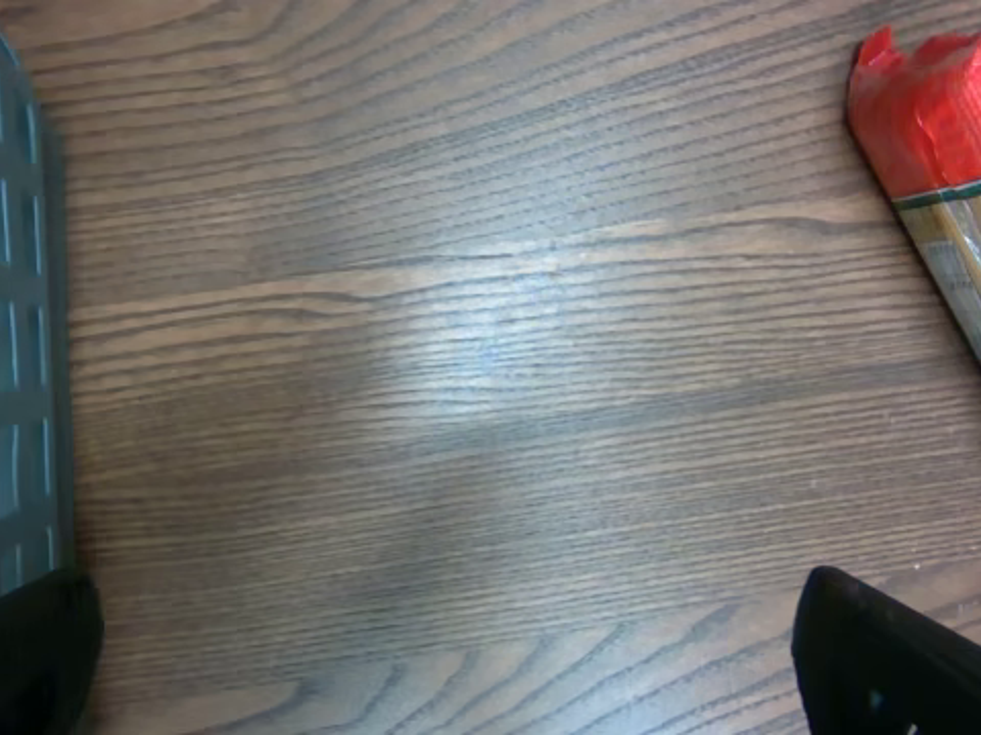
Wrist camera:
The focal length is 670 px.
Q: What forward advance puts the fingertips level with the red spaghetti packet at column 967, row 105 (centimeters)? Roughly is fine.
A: 18 cm or so.
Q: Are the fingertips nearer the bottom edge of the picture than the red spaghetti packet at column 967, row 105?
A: Yes.
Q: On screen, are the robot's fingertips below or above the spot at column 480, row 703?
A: In the 2D image, the robot's fingertips are above the spot at column 480, row 703.
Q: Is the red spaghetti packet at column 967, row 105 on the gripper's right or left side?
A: Right for the red spaghetti packet at column 967, row 105.
